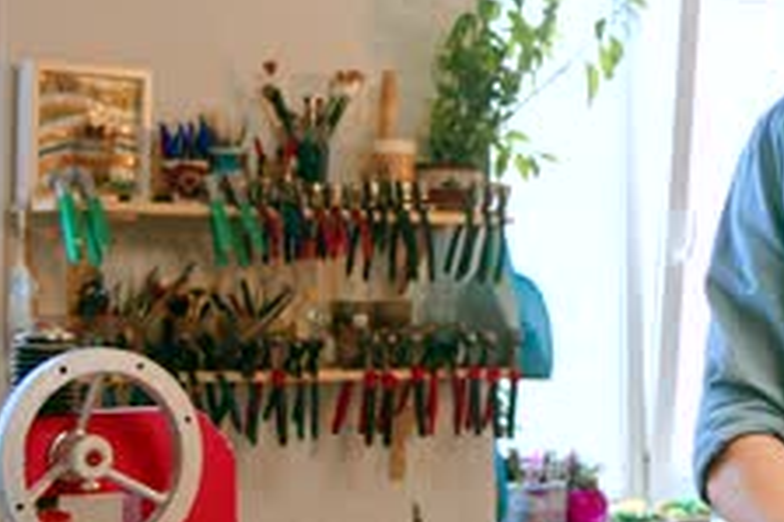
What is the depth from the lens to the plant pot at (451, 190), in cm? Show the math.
Edges: (416, 181), (484, 187)
True size across the line of sight: about 13.8 cm
Apparent size = sqrt((484 - 416)^2 + (187 - 181)^2) = 68 px
Focal length: about 1950 px
Depth = focal length * true size / apparent size = 1950 * 13.8 / 68 = 395.7 cm
